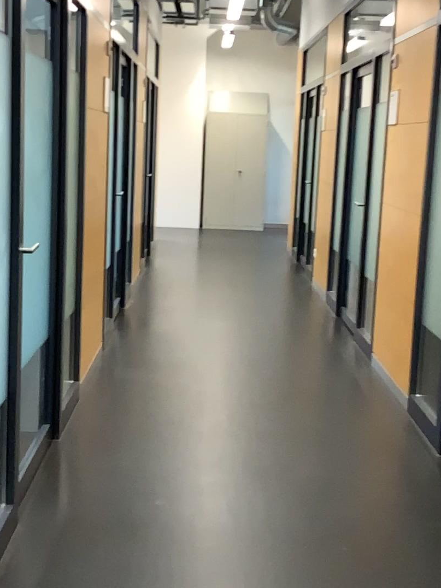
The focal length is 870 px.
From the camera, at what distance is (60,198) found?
397 cm

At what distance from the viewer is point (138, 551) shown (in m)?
3.05

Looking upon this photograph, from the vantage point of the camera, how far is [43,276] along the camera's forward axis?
3.86 meters

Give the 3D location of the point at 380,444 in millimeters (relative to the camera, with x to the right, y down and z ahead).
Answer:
(768, 723, 4229)

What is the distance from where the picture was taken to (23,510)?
3327 mm

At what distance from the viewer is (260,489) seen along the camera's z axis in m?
3.62

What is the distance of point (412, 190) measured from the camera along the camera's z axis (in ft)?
15.5

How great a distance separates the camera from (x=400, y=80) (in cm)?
493

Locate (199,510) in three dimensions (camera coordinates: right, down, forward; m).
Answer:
(-0.08, 0.83, 3.39)

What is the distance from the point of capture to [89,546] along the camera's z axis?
10.1ft

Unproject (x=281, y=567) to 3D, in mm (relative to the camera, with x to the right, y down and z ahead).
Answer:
(206, 920, 2980)

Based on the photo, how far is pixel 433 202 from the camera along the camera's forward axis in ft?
14.5
